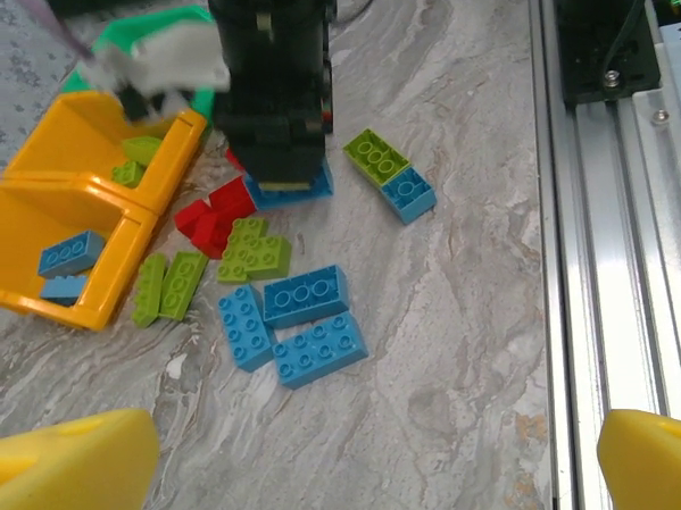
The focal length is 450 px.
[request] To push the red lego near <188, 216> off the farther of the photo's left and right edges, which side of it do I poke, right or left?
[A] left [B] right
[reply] [A]
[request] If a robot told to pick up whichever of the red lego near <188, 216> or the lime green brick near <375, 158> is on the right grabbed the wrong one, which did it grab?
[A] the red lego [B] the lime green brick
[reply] [A]
